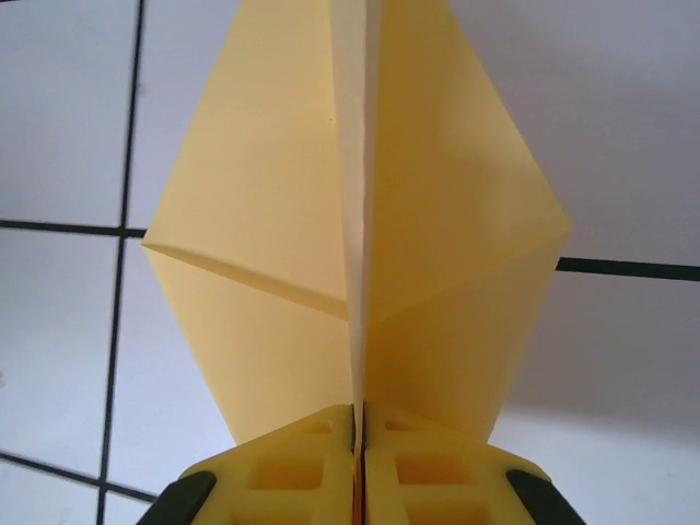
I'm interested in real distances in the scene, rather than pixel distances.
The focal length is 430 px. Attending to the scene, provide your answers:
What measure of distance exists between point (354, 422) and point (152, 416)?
0.12m

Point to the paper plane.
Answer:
[350,219]

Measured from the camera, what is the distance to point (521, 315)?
10.4 cm

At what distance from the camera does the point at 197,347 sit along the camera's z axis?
0.12 m

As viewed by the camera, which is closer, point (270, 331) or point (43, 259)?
point (270, 331)

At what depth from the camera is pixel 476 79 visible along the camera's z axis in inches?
4.09

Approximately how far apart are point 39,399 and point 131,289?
6.7 centimetres

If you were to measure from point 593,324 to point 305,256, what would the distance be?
83 mm

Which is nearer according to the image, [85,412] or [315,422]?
[315,422]

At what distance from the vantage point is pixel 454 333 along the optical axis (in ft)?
0.32

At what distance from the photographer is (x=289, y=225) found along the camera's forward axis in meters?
0.10

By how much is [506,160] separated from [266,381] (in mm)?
80

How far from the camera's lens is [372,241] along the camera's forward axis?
94mm

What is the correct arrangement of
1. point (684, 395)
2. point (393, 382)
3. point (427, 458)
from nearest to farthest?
point (427, 458)
point (393, 382)
point (684, 395)

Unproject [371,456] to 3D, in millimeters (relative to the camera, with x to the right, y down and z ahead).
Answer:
(3, 30, 68)

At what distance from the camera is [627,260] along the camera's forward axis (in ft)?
0.39

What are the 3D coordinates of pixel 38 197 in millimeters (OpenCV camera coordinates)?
(-132, -30, 182)

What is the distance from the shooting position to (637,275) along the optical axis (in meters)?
0.12
